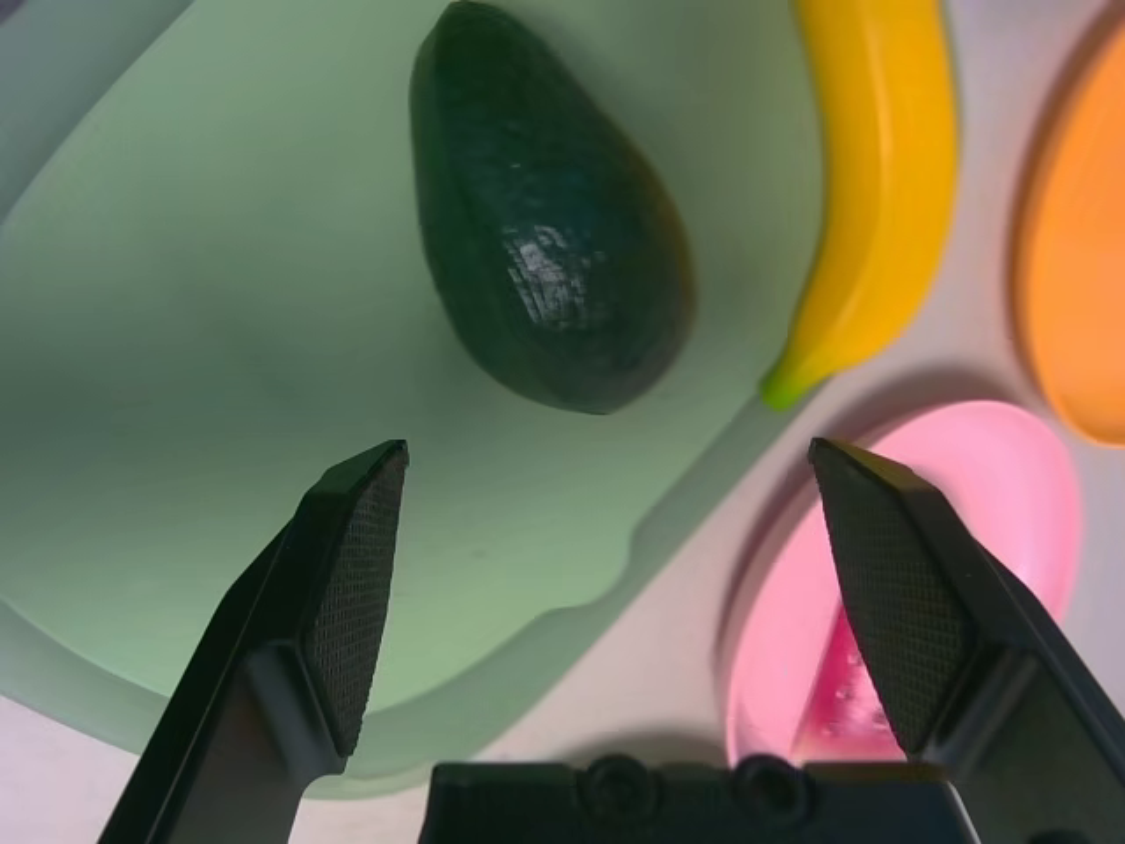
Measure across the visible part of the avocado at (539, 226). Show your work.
Real span ≈ 9.9 cm
Opposite edges: (428, 37), (638, 395)
Apparent span = √((638 − 428)² + (395 − 37)²) = 415 px
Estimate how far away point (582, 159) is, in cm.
15.5
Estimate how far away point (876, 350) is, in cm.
23.1
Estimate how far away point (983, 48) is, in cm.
23.8
